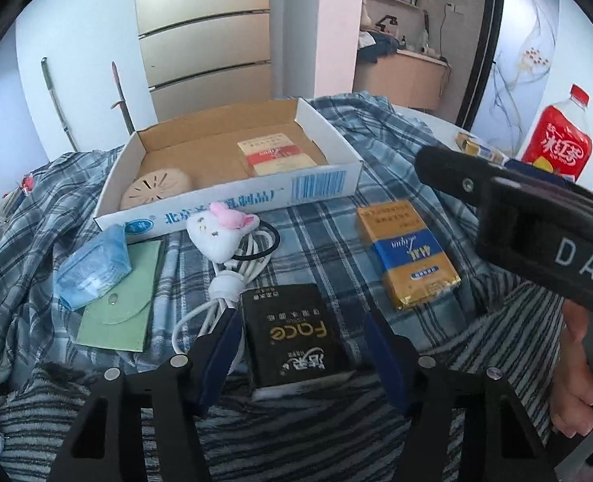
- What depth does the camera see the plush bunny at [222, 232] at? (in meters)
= 0.159
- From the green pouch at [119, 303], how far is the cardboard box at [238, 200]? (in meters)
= 0.126
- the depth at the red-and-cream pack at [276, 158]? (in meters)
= 0.228
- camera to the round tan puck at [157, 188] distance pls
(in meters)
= 0.214
